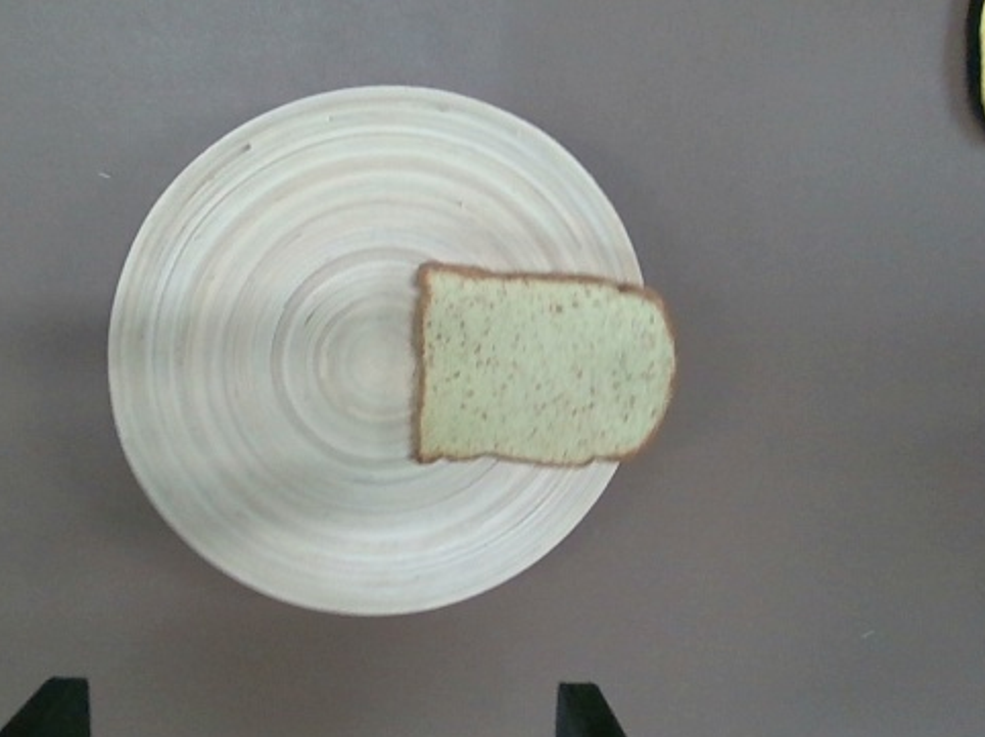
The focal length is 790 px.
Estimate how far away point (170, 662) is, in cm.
50.9
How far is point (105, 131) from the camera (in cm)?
41.9
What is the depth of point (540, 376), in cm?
44.4
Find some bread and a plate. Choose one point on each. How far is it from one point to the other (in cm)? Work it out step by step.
Bread: pixel (544, 366), depth ≈ 44.3 cm
Plate: pixel (291, 370), depth ≈ 46.0 cm
Difference across the image ≈ 14.3 cm
Depth difference = 46.0 - 44.3 = 1.7 cm
Distance = sqrt(difference across the image^2 + depth difference^2) = sqrt(14.3^2 + 1.7^2) = 14.4 cm
